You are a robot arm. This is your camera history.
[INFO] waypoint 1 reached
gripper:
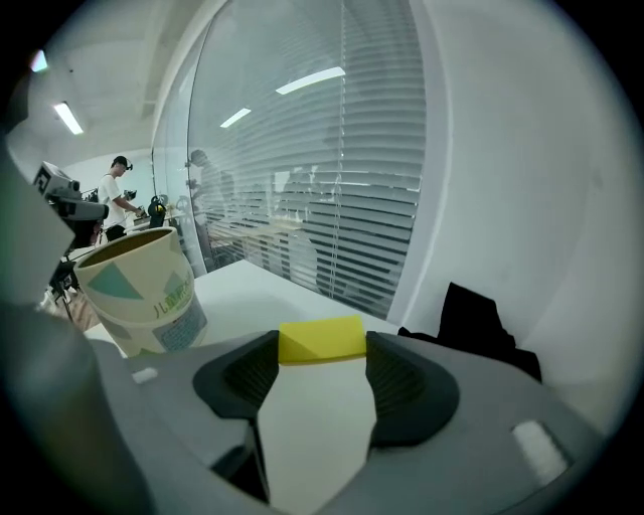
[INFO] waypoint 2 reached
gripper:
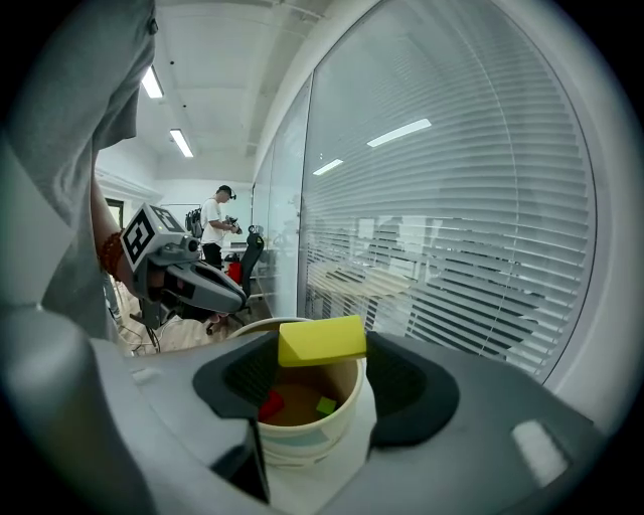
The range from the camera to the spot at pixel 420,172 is 33.8 centimetres.
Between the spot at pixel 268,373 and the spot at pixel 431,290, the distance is 40.1 centimetres.
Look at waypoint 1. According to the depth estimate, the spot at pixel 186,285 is 18.3 centimetres from the camera.
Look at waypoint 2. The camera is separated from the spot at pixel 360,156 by 49.7 centimetres.
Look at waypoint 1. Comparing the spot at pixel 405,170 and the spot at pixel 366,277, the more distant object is the spot at pixel 366,277.
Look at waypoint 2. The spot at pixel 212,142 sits 244.3 centimetres from the camera.
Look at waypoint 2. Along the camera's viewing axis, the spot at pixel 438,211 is 31.6 centimetres out.
